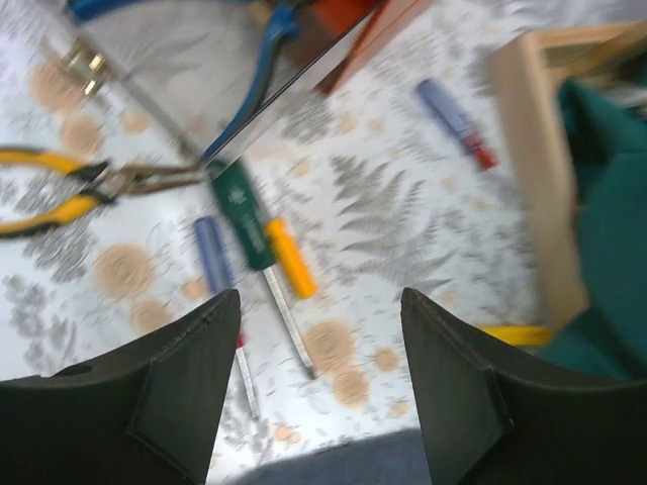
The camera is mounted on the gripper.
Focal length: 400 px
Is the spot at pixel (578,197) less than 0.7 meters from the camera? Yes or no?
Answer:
yes
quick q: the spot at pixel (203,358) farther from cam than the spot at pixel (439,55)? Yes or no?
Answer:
no
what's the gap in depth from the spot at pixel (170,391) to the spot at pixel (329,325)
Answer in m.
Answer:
about 0.255 meters
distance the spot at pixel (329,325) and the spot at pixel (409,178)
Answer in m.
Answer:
about 0.153 meters
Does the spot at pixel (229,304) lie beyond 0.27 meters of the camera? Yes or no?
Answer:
no
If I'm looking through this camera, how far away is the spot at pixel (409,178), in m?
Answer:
about 0.366 meters
